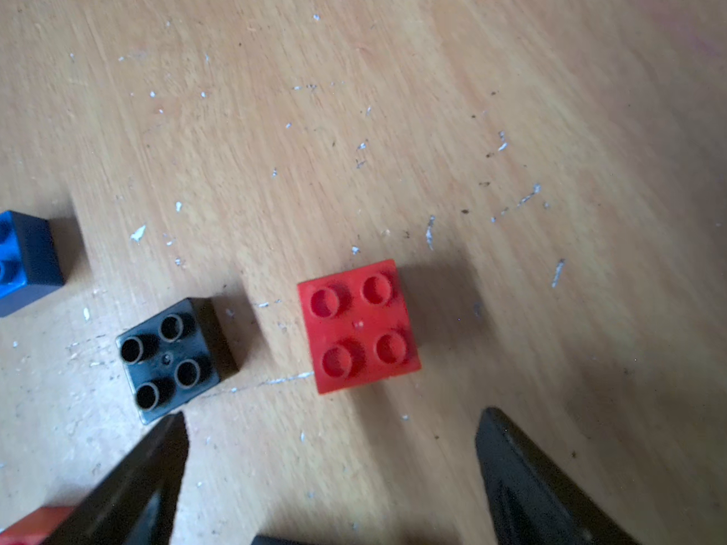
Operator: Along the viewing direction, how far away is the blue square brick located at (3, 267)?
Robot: The camera is 14.1 cm from the blue square brick located at (3, 267).
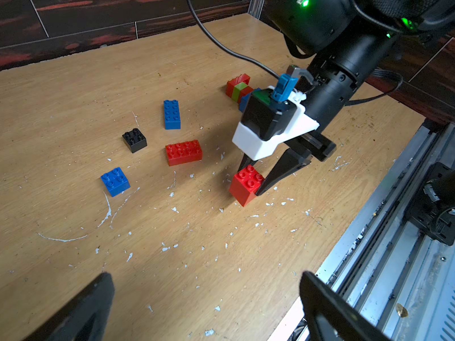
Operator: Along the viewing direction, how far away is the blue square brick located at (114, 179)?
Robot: The camera is 30.1 cm from the blue square brick located at (114, 179).
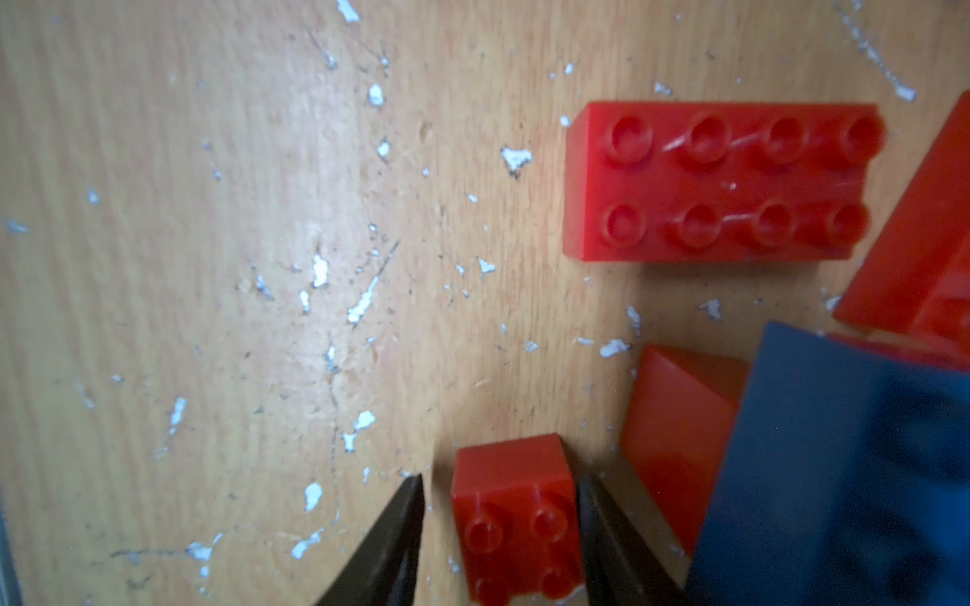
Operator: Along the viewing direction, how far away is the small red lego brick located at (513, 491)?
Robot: The camera is 8.6 cm from the small red lego brick located at (513, 491).
